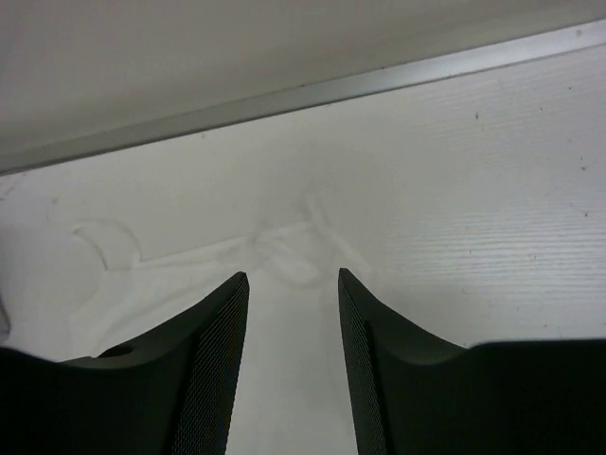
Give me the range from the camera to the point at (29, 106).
about 15.6 in
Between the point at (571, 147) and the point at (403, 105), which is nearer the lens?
the point at (571, 147)
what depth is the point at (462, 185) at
about 11.0 in
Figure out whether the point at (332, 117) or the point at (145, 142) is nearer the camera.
the point at (332, 117)
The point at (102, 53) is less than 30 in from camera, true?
yes
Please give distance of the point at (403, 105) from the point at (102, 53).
about 11.1 in
